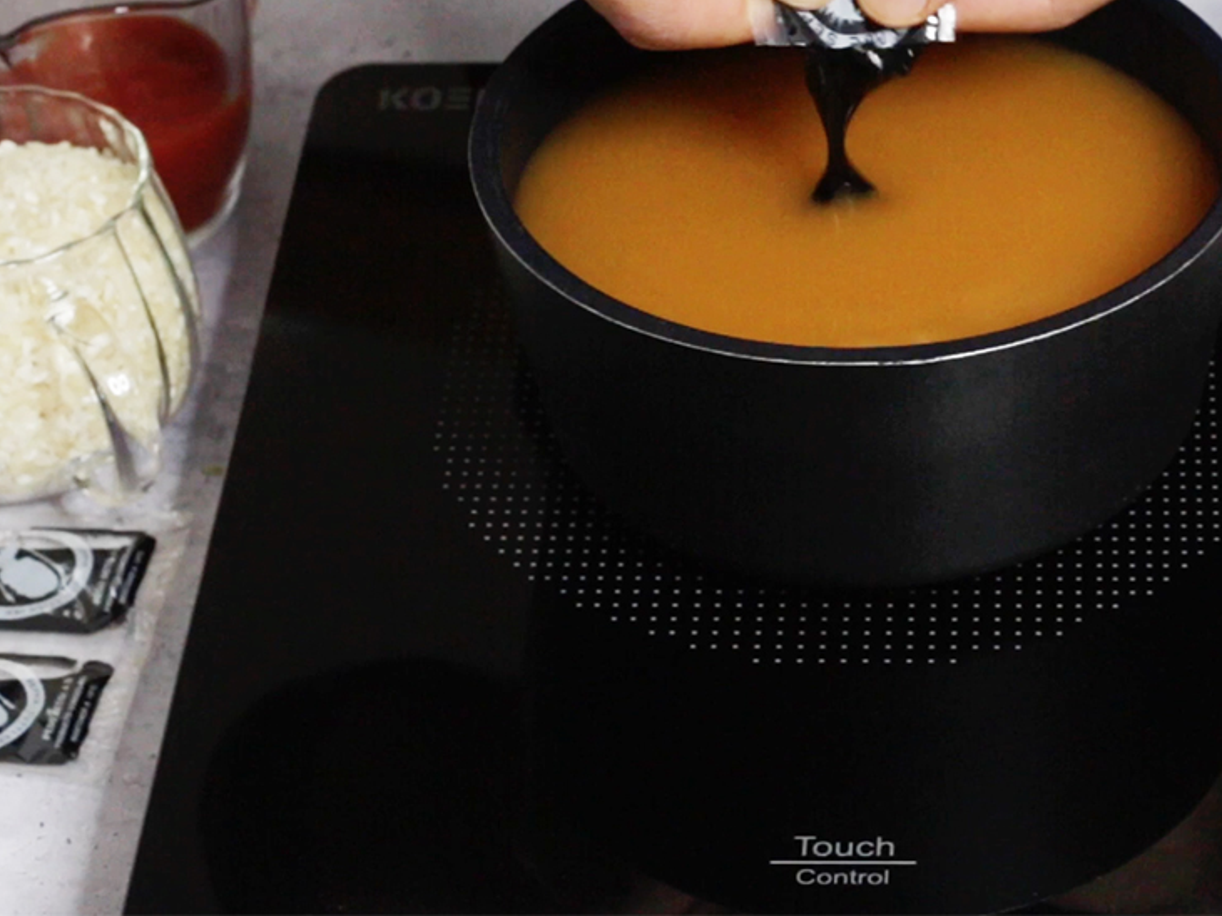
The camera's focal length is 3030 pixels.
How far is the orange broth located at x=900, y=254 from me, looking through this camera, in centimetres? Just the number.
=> 71.3
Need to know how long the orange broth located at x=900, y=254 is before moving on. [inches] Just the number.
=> 6.6
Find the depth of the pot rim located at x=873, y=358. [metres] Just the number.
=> 0.638
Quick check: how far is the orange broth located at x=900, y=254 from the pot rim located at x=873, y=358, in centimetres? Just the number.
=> 7.9
